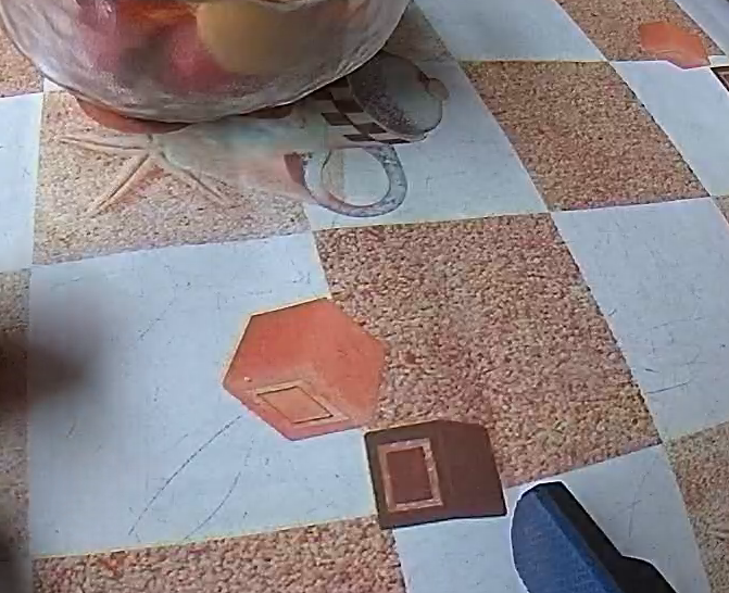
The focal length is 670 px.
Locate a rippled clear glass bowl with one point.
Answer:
(202, 63)

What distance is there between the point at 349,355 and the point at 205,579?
5.2cm

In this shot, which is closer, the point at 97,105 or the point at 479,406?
the point at 479,406

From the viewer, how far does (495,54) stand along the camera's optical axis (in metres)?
0.208

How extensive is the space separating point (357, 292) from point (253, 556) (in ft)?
0.197

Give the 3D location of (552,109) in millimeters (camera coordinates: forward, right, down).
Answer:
(194, 59, -56)

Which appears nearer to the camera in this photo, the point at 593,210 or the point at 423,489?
the point at 423,489

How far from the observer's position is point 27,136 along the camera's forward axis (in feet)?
0.516

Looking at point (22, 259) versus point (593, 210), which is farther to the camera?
point (593, 210)

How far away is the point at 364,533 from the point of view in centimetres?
11.3

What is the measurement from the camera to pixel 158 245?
0.142 metres

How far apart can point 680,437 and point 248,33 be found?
128 millimetres

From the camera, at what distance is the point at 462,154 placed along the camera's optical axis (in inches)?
6.90

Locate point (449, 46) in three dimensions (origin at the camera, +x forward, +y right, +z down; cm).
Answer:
(20.8, 3.0, -8.1)

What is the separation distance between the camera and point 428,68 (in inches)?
7.81

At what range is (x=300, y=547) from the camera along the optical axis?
0.109 meters

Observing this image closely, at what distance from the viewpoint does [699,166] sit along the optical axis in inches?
7.45

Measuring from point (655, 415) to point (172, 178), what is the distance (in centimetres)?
12.5
